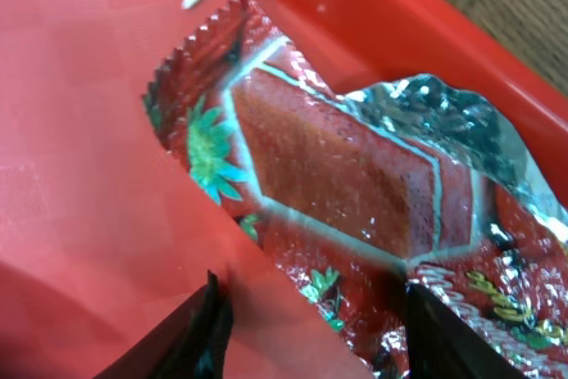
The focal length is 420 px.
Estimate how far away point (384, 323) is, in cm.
9.0
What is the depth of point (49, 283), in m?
0.093
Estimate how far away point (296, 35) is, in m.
0.082
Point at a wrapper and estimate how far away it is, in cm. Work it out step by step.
Pixel: (377, 181)
Opposite edges: (317, 307), (511, 126)
Size in pixels = √((511 − 317)² + (307 − 126)²) = 265 px
Physical size ≈ 5.5 cm
Distance from the camera = focal length × physical size ÷ size in pixels = 420 × 5.5 ÷ 265 = 8.7 cm
